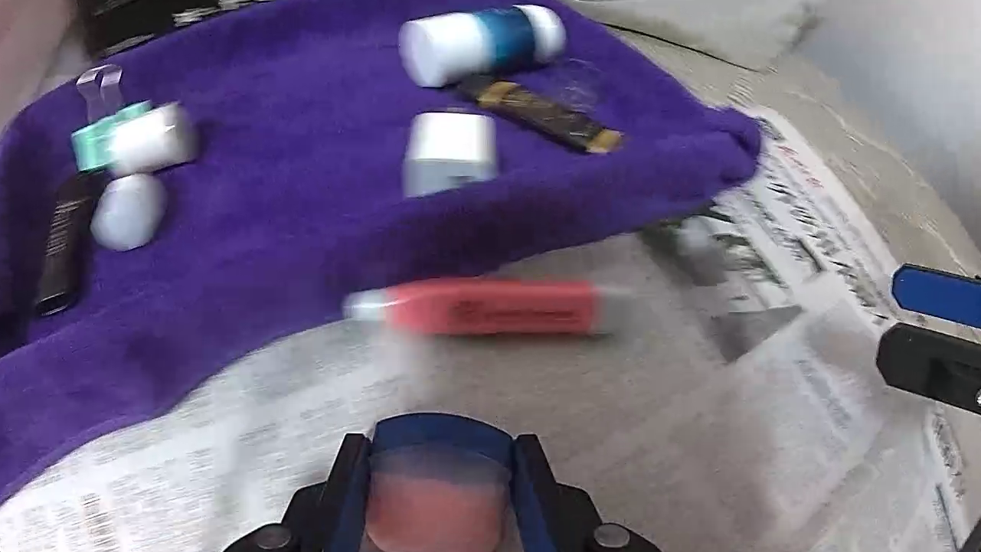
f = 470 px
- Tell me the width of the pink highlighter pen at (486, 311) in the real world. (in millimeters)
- Approximately 17 mm
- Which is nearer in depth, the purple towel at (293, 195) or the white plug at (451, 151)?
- The white plug
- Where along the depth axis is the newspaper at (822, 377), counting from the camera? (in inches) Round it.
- Approximately 6 in
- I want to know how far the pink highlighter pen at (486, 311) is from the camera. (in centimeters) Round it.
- Approximately 14 cm
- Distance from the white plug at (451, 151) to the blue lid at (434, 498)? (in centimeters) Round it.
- Approximately 11 cm
